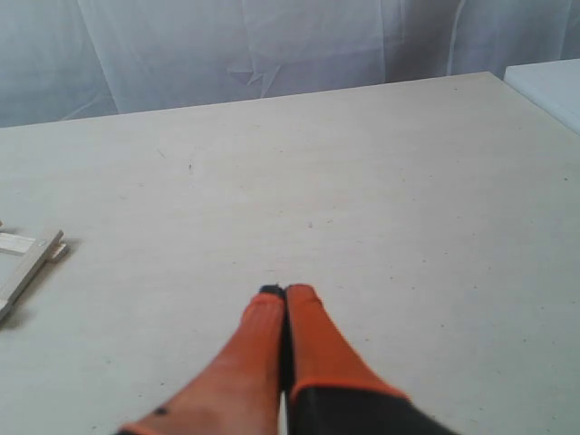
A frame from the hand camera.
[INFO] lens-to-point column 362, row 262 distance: 0.370 meters
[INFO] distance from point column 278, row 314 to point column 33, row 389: 0.276 meters
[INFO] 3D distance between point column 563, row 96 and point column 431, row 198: 0.288 meters
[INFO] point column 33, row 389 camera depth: 0.295 meters
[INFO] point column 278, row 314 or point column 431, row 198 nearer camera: point column 278, row 314
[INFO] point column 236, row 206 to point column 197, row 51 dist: 0.404 meters
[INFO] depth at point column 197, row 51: 0.748 meters
